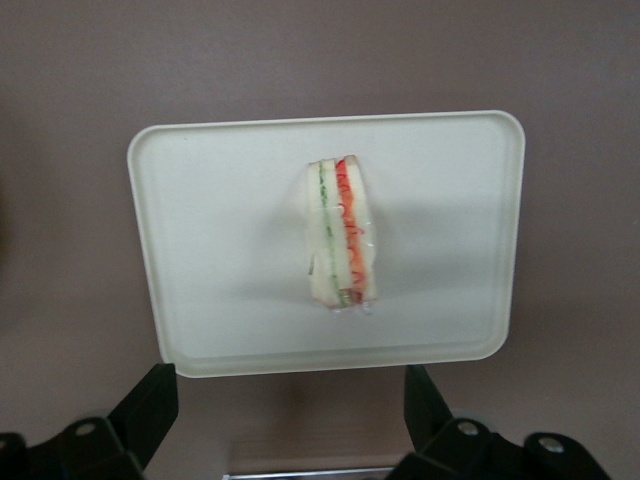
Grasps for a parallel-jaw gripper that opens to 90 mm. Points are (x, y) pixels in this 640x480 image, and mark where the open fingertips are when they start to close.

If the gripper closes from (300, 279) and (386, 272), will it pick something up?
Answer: Yes

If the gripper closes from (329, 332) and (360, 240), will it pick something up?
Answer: No

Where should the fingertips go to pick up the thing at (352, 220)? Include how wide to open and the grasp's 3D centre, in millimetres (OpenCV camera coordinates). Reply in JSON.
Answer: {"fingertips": [[297, 267], [394, 268]], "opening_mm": 83, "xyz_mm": [20, 19, 331]}

